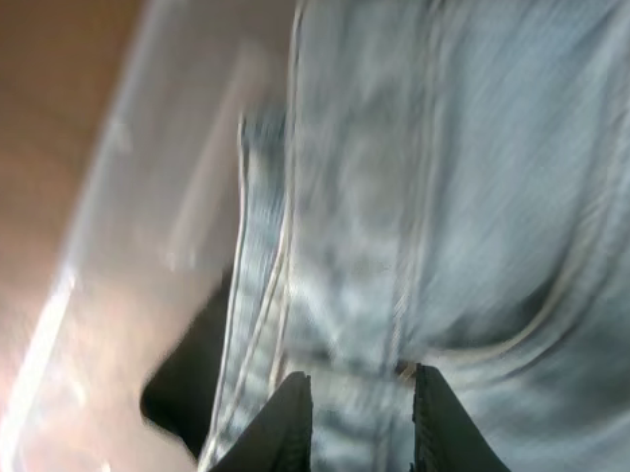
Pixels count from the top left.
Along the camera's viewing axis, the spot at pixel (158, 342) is 30 cm out.
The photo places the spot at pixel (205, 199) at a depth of 29 cm.
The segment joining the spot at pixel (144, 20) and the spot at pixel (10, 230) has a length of 18 cm.
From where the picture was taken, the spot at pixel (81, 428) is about 32 cm away.
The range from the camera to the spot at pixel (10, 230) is 33 cm.
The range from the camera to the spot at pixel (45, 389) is 33 cm.
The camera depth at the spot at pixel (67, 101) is 31 cm.
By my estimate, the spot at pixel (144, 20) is 29 cm from the camera.
